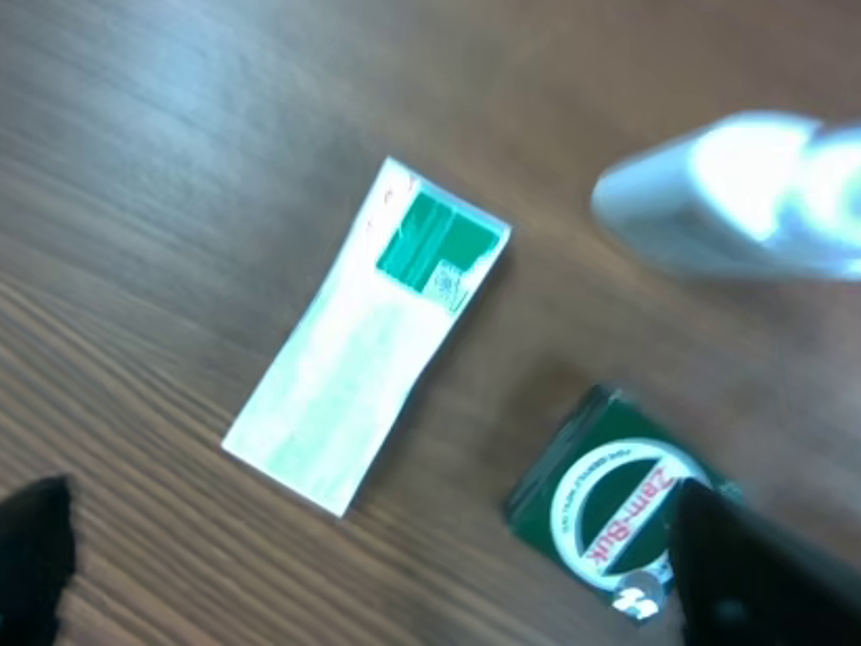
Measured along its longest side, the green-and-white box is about 12.0 cm.
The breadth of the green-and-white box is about 4.6 cm.
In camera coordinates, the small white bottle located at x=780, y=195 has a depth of 16.6 cm.
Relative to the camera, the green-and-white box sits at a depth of 24.1 cm.
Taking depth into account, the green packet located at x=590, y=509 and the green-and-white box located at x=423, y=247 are 11.2 cm apart.
